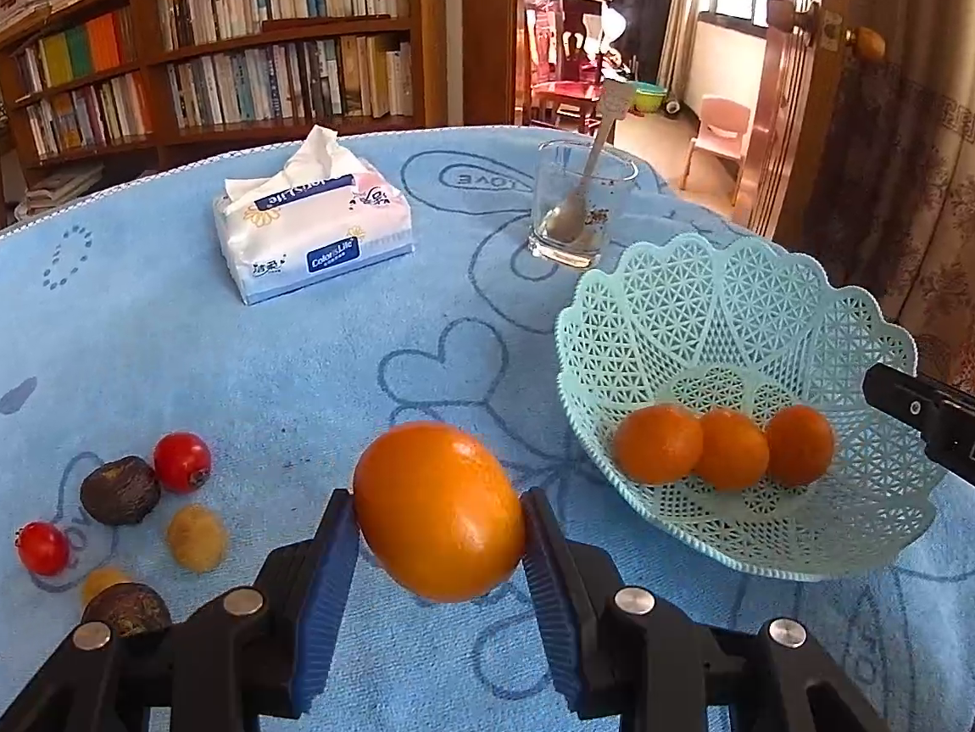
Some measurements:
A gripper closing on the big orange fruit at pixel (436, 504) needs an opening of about 1.3 in.
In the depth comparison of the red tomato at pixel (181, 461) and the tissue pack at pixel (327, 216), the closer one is the red tomato.
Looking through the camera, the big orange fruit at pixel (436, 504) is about 4.0 in away.
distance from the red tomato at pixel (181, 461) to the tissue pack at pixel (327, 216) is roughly 7.2 in
